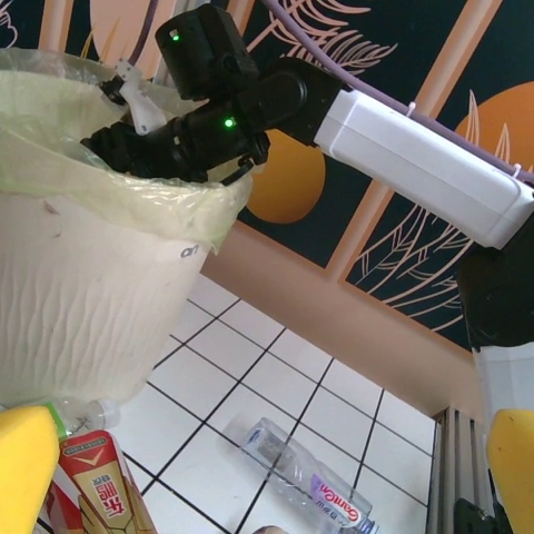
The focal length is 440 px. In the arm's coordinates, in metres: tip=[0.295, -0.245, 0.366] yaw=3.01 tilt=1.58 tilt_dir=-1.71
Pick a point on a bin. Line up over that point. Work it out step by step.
Bin: pixel (57, 300)
Where the gripper would land: below the picture
Offset right in the picture ≈ -0.128 m
Offset up in the picture ≈ 0.266 m
Picture right, in the arm's axes = (cos(yaw), sin(yaw)) = (cos(3.01), sin(3.01)) = (-0.991, 0.131)
Picture up, in the arm's axes = (-sin(yaw), cos(yaw)) = (-0.131, -0.991)
Move = offset right × picture right + offset up × picture up = -0.128 × (-0.991, 0.131) + 0.266 × (-0.131, -0.991) = (0.092, -0.280) m
Goal = tip + move = (0.295, -0.245) + (0.092, -0.280) = (0.387, -0.525) m
Distance to move = √(0.092² + (-0.280)²) = 0.295 m
Lined up already (within 0.02 m)? 0.295 ≥ 0.02, so no
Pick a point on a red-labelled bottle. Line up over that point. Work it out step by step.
Red-labelled bottle: pixel (96, 484)
Where the gripper would land: below the picture
Offset right in the picture ≈ -0.042 m
Offset up in the picture ≈ 0.179 m
Picture right, in the arm's axes = (cos(yaw), sin(yaw)) = (cos(3.01), sin(3.01)) = (-0.991, 0.131)
Picture up, in the arm's axes = (-sin(yaw), cos(yaw)) = (-0.131, -0.991)
Move = offset right × picture right + offset up × picture up = -0.042 × (-0.991, 0.131) + 0.179 × (-0.131, -0.991) = (0.018, -0.183) m
Goal = tip + move = (0.295, -0.245) + (0.018, -0.183) = (0.313, -0.428) m
Distance to move = √(0.018² + (-0.183)²) = 0.184 m
Lined up already (within 0.02 m)? 0.184 ≥ 0.02, so no
